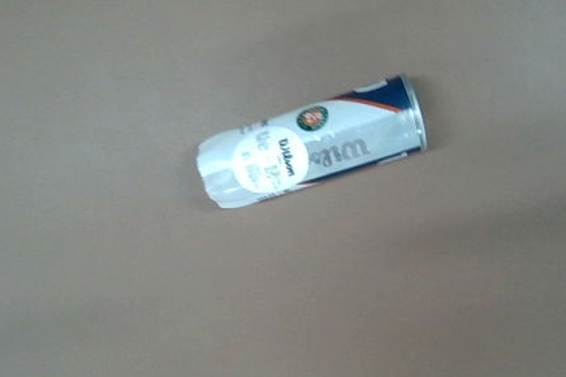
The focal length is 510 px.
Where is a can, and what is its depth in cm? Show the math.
Location: (358, 130)
Opposite edges: (203, 179), (419, 110)
Apparent size = sqrt((419 - 203)^2 + (179 - 110)^2) = 227 px
Real size: about 20.7 cm
Depth = focal length * real size / apparent size = 510 * 20.7 / 227 = 46.5 cm
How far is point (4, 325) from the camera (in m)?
0.590
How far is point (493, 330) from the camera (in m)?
0.557
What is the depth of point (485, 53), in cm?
49.6
